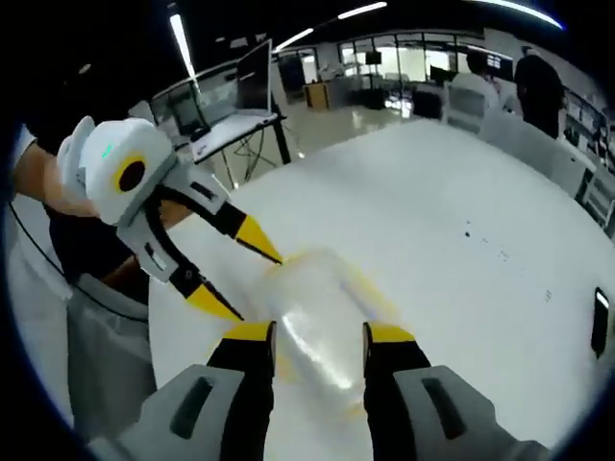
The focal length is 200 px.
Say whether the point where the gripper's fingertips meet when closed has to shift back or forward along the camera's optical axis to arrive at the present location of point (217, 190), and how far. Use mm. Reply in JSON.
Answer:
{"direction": "forward", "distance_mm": 24}

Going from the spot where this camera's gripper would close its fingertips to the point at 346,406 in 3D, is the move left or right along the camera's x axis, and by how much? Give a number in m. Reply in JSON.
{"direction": "right", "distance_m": 0.022}

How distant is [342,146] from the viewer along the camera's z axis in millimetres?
620

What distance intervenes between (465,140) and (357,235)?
2.201 ft

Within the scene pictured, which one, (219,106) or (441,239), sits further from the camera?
(219,106)

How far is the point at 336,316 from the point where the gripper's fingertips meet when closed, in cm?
12.9

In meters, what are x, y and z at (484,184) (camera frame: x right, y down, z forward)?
(0.426, -0.123, 0.372)

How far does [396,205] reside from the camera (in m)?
0.373

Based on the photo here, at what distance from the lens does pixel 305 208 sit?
414mm

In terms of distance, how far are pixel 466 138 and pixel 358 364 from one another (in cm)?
85.9

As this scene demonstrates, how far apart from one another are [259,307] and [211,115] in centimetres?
547.2

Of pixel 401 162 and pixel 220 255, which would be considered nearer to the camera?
pixel 220 255

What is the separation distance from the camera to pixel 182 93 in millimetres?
3304

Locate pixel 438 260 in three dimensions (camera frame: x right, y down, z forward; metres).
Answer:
(0.187, 0.041, 0.268)

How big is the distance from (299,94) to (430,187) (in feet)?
18.003

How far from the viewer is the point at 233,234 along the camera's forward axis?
0.154 metres

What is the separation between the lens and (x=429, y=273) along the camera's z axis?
0.258m

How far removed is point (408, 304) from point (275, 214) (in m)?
0.307

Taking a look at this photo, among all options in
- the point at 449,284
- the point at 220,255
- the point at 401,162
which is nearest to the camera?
the point at 449,284

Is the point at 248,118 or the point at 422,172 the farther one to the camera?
the point at 248,118

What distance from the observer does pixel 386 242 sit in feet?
1.032

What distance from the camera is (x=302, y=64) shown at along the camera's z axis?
12.752 ft

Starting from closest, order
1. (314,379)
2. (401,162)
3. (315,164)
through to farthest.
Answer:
(314,379)
(401,162)
(315,164)

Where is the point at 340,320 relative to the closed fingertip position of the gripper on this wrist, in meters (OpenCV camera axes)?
(0.020, 0.054, 0.113)

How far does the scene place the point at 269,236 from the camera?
1.228 feet

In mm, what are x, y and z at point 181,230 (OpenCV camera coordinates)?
(-359, -7, 459)

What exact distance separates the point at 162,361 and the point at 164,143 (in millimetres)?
327
